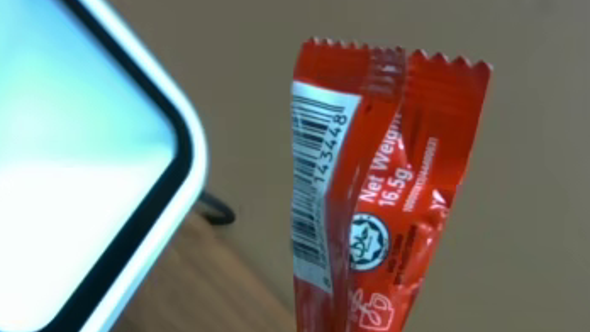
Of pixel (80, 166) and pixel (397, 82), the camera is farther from pixel (80, 166).
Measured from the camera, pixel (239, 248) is 0.32 m away.
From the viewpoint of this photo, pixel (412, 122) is 0.08 m away.
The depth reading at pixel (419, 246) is 0.08 m.
